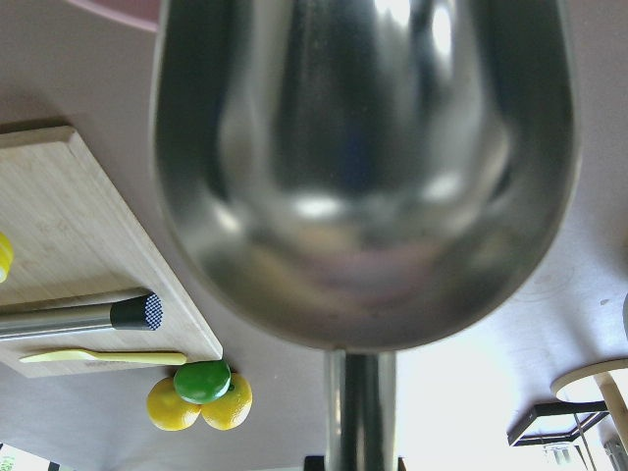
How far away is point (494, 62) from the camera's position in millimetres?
117

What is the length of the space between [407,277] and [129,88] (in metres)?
0.219

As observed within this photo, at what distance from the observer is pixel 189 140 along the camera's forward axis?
0.361 ft

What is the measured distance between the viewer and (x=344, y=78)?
11.2 cm

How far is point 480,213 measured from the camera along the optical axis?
11.7 cm

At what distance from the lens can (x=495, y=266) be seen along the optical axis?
4.61 inches

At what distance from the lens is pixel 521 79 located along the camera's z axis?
4.70 inches

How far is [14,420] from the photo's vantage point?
2.317ft

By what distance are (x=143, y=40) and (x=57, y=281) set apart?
0.237 meters

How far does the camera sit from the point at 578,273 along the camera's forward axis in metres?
0.443

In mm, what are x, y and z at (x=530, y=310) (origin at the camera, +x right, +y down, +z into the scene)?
(237, 84, 499)

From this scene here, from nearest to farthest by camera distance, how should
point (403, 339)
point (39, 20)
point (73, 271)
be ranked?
point (403, 339) < point (39, 20) < point (73, 271)

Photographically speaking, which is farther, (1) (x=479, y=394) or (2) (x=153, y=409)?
(1) (x=479, y=394)

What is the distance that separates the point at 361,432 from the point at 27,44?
256 mm

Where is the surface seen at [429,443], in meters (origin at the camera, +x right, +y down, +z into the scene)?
(0.235, 0.430, 0.933)

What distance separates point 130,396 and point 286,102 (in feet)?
2.131

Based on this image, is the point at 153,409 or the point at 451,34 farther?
the point at 153,409

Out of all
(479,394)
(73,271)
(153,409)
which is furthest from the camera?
(479,394)

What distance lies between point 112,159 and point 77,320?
0.562 feet

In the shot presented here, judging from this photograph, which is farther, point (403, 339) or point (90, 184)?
point (90, 184)

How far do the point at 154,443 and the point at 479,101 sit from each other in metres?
0.901

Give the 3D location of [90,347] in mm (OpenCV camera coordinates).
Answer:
(-239, 121, 483)

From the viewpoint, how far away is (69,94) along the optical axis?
262mm
